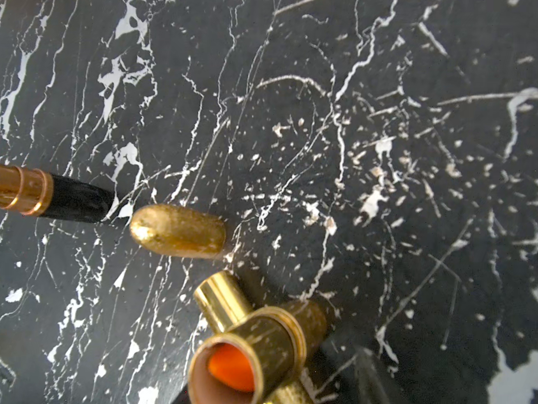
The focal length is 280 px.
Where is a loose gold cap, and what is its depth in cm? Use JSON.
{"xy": [178, 231], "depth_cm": 9.7}
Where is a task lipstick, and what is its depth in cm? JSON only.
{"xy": [237, 365], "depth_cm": 6.2}
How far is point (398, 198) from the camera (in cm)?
10.3
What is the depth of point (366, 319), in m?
0.099
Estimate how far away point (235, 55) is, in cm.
13.9
